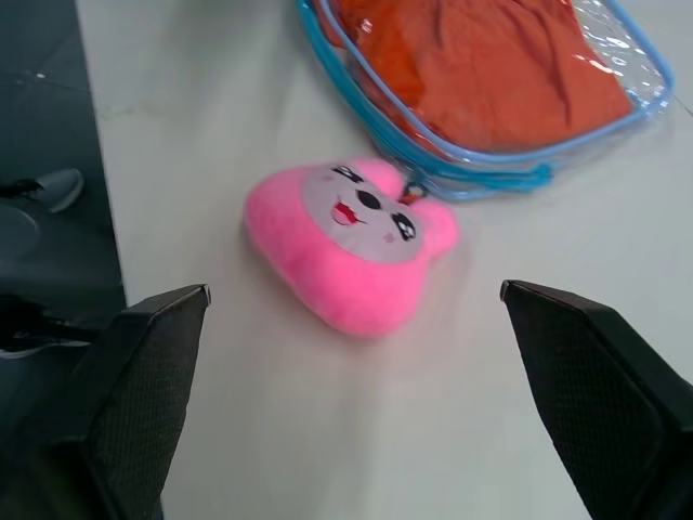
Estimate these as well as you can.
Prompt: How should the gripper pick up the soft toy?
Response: Gently, by squeezing its sides

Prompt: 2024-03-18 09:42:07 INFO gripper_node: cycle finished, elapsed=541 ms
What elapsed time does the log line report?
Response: 541 ms

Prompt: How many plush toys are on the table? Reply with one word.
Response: One

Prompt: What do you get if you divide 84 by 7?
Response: Dividing 84 by 7 gives 12.

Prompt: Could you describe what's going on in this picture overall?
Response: A pink plush toy with a smiling face lies on a white table between two black gripper fingers. Behind it is a clear plastic pouch with blue edging that holds something orange. A shoe can be seen on the dark floor to the left.

Prompt: Say the depth of the orange cloth near column 486, row 77.
Response: 26cm

Prompt: How far is the orange cloth near column 486, row 77 to point column 347, row 495?
Response: 25cm

Prompt: what depth is point column 407, row 176 at
Response: 24cm

